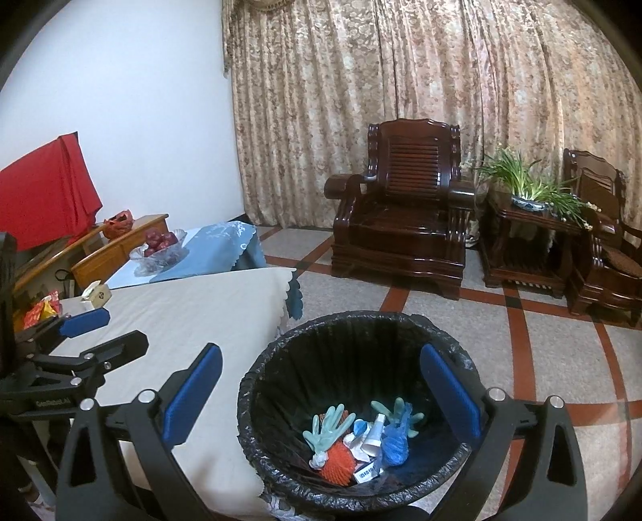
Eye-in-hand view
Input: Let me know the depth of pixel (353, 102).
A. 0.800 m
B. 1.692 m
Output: B
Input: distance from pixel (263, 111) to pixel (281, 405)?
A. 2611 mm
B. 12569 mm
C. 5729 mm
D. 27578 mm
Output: A
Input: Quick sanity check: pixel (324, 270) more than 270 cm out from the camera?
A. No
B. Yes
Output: A
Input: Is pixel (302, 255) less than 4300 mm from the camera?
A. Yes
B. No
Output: A
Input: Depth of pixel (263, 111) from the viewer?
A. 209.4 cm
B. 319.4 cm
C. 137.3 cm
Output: A
